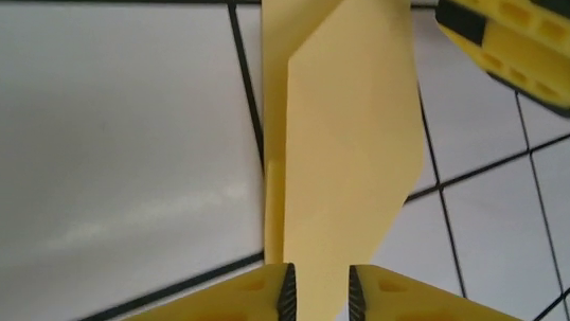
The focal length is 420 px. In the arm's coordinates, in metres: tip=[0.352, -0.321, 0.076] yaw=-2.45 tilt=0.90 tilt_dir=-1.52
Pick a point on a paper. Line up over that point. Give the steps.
Paper: pixel (343, 123)
Spot straight below the gripper: (206, 261)
Error right in the image ≈ 0.061 m
Error up in the image ≈ 0.058 m
Image right, in the arm's axes = (cos(yaw), sin(yaw)) = (cos(-2.45), sin(-2.45)) = (-0.770, -0.638)
Image up, in the arm's axes = (-sin(yaw), cos(yaw)) = (0.638, -0.770)
Move = error right × image right + error up × image up = 0.061 × (-0.770, -0.638) + 0.058 × (0.638, -0.770) = (-0.010, -0.084) m
Target = tip + move = (0.352, -0.321) + (-0.010, -0.084) = (0.342, -0.405) m
Length of the move = √((-0.010)² + (-0.084)²) = 0.085 m
Lined up before the move (within 0.02 m)? 0.085 ≥ 0.02, so no
